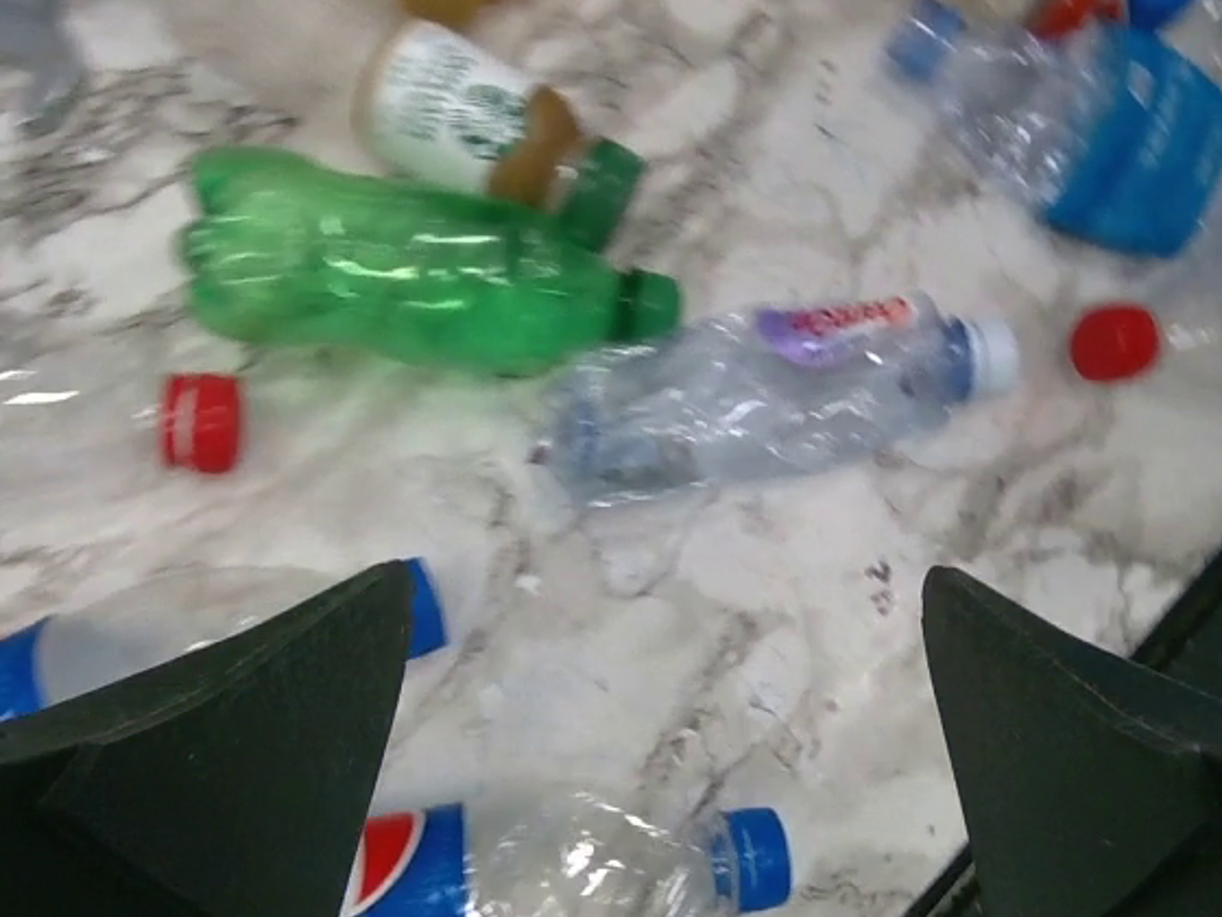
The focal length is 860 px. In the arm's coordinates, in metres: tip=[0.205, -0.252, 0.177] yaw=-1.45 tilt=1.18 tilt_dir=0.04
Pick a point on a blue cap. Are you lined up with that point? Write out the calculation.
Blue cap: pixel (753, 843)
Going straight down, the gripper lands at: (596, 665)
Error right in the picture ≈ 0.047 m
Error up in the picture ≈ -0.056 m
Picture right, in the arm's axes = (cos(yaw), sin(yaw)) = (cos(-1.45), sin(-1.45)) = (0.121, -0.993)
Picture up, in the arm's axes = (-sin(yaw), cos(yaw)) = (0.993, 0.121)
Move = error right × picture right + error up × picture up = 0.047 × (0.121, -0.993) + (-0.056) × (0.993, 0.121) = (-0.050, -0.053) m
Goal = tip + move = (0.205, -0.252) + (-0.050, -0.053) = (0.155, -0.305) m
Length of the move = √((-0.050)² + (-0.053)²) = 0.073 m
Lined up (within 0.02 m)? 0.073 ≥ 0.02, so no
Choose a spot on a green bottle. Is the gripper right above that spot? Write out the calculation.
Green bottle: pixel (302, 254)
Going straight down, the gripper lands at: (596, 665)
Error right in the picture ≈ -0.097 m
Error up in the picture ≈ 0.112 m
Picture right, in the arm's axes = (cos(yaw), sin(yaw)) = (cos(-1.45), sin(-1.45)) = (0.121, -0.993)
Picture up, in the arm's axes = (-sin(yaw), cos(yaw)) = (0.993, 0.121)
Move = error right × picture right + error up × picture up = -0.097 × (0.121, -0.993) + 0.112 × (0.993, 0.121) = (0.099, 0.110) m
Goal = tip + move = (0.205, -0.252) + (0.099, 0.110) = (0.304, -0.142) m
Length of the move = √(0.099² + 0.110²) = 0.148 m
Lined up (within 0.02 m)? 0.148 ≥ 0.02, so no
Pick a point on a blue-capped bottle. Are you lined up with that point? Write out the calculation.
Blue-capped bottle: pixel (1098, 127)
Going straight down, the gripper lands at: (596, 665)
Error right in the picture ≈ 0.199 m
Error up in the picture ≈ 0.223 m
Picture right, in the arm's axes = (cos(yaw), sin(yaw)) = (cos(-1.45), sin(-1.45)) = (0.121, -0.993)
Picture up, in the arm's axes = (-sin(yaw), cos(yaw)) = (0.993, 0.121)
Move = error right × picture right + error up × picture up = 0.199 × (0.121, -0.993) + 0.223 × (0.993, 0.121) = (0.246, -0.171) m
Goal = tip + move = (0.205, -0.252) + (0.246, -0.171) = (0.451, -0.423) m
Length of the move = √(0.246² + (-0.171)²) = 0.300 m
Lined up (within 0.02 m)? 0.300 ≥ 0.02, so no
